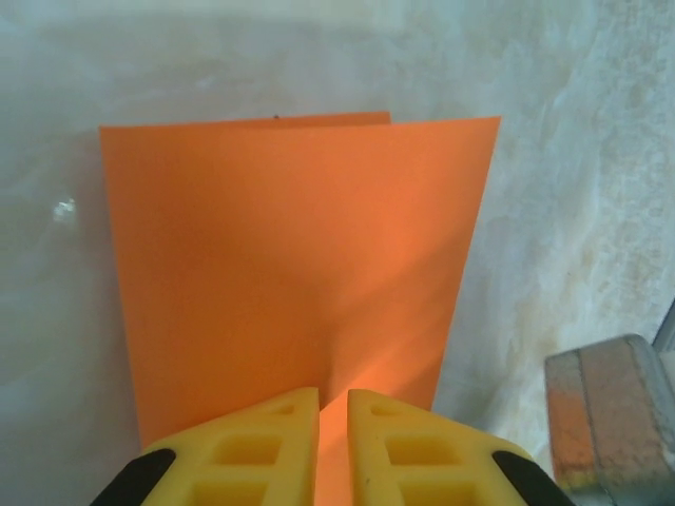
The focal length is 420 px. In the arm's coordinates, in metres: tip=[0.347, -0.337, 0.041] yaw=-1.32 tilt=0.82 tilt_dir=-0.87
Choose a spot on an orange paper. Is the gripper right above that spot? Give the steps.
Orange paper: at (291, 250)
Spot straight below the gripper: (315, 398)
Gap right in the image ≈ -0.008 m
Gap up in the image ≈ 0.036 m
Image right, in the arm's axes = (cos(yaw), sin(yaw)) = (cos(-1.32), sin(-1.32)) = (0.248, -0.969)
Image up, in the arm's axes = (-sin(yaw), cos(yaw)) = (0.969, 0.248)
Move = gap right × image right + gap up × image up = -0.008 × (0.248, -0.969) + 0.036 × (0.969, 0.248) = (0.033, 0.017) m
New position = tip + move = (0.347, -0.337) + (0.033, 0.017) = (0.380, -0.320) m
Length of the move = √(0.033² + 0.017²) = 0.037 m
Lined up (within 0.02 m)? 0.037 ≥ 0.02, so no
